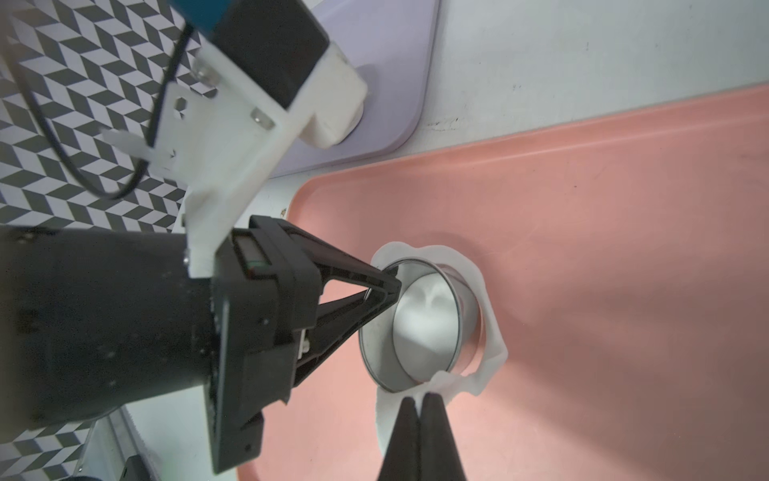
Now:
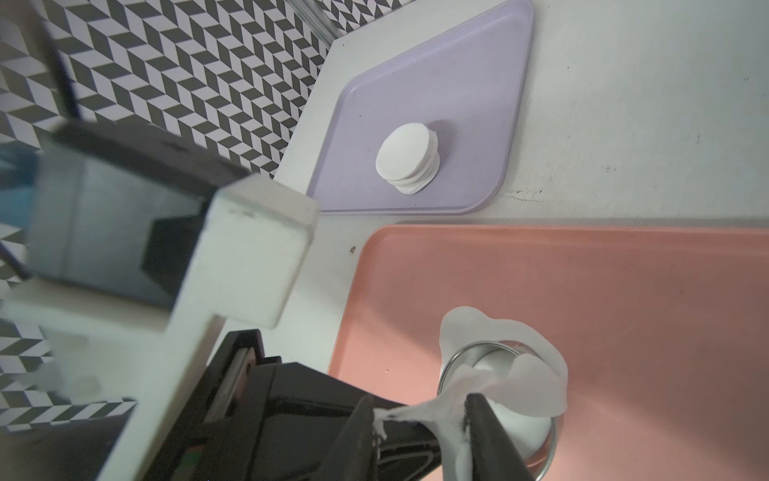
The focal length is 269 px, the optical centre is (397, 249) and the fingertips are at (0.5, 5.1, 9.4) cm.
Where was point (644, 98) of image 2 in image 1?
[540, 19]
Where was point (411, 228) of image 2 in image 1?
[338, 175]
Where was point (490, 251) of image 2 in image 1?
[413, 183]
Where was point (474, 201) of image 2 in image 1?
[395, 136]
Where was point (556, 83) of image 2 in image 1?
[466, 18]
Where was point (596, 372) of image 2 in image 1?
[508, 276]
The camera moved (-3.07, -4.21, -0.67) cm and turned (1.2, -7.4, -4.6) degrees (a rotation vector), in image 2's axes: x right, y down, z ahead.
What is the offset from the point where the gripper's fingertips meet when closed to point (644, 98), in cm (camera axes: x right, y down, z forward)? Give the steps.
In image 1: (540, 19)
Lens distortion: small, but non-square pixels can throw off triangulation
Depth ≈ 18.3 cm
Right of the camera ≈ 16.8 cm
Down from the camera ≈ -9.7 cm
From the fingertips = (right, down, depth) − fingertips = (16.8, -9.7, 18.3) − (0.5, 5.1, 9.4) = (16.3, -14.8, 8.9) cm
Between the fingers? no
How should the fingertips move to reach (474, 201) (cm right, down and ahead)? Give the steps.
In image 1: (395, 136)
Lens distortion: small, but non-square pixels can throw off triangulation
Depth ≈ 23.4 cm
Right of the camera ≈ 6.7 cm
Down from the camera ≈ -3.9 cm
From the fingertips = (right, down, depth) − fingertips = (6.7, -3.9, 23.4) − (0.5, 5.1, 9.4) = (6.2, -9.0, 14.0) cm
Between the fingers? no
